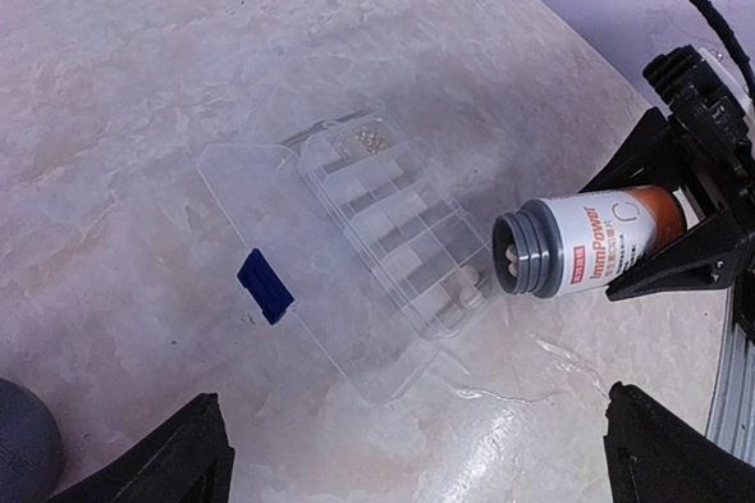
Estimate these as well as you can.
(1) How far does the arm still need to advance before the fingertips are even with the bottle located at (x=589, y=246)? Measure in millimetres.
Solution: 110
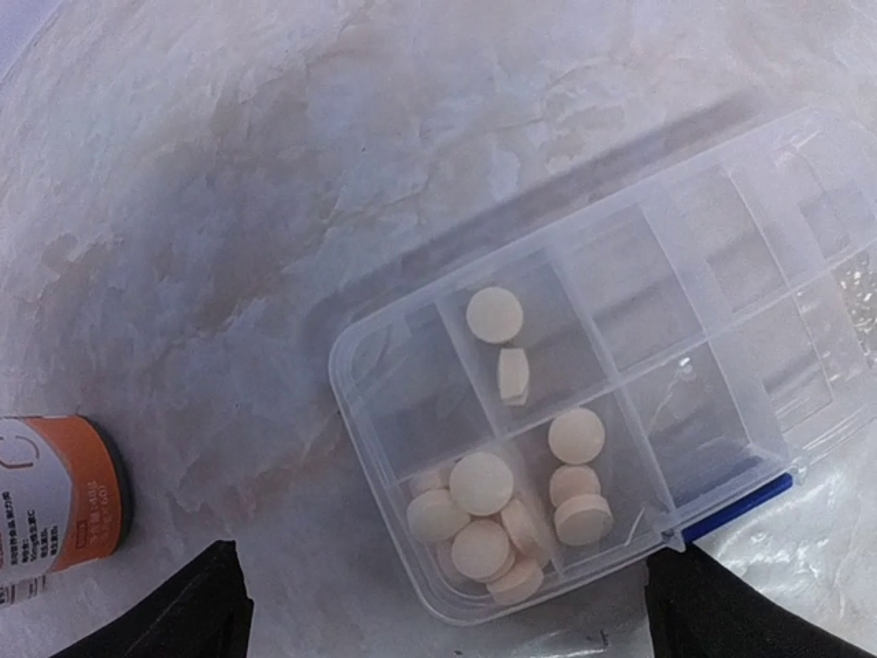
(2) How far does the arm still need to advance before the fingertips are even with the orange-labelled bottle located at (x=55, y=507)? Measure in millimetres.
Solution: 7
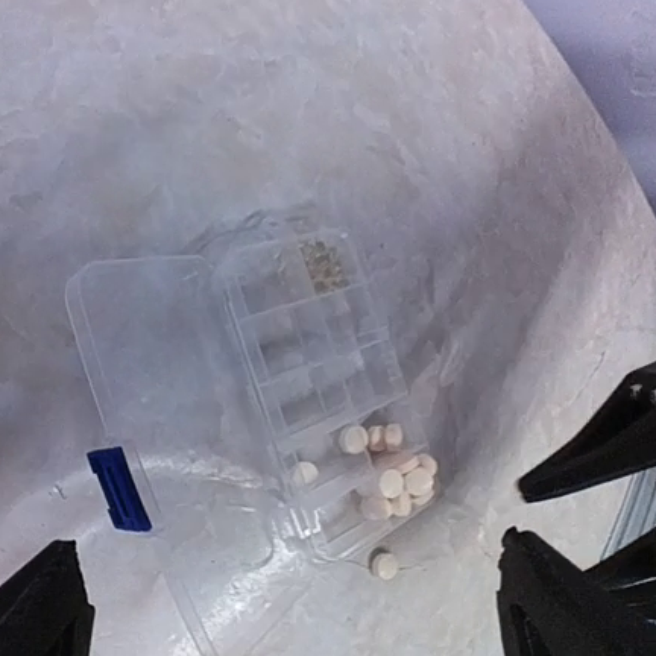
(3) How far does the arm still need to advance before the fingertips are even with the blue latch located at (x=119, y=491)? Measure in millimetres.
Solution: 42
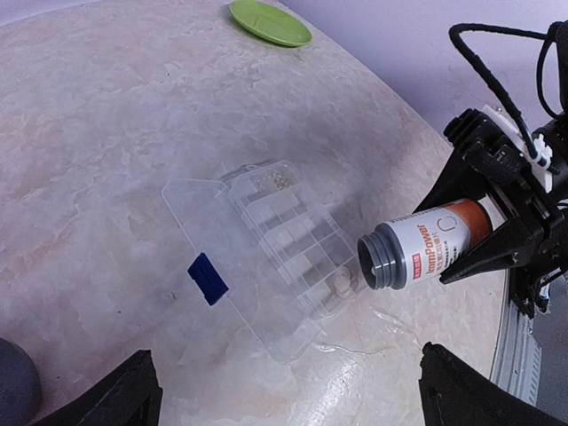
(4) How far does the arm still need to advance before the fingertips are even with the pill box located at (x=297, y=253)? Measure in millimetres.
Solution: 147
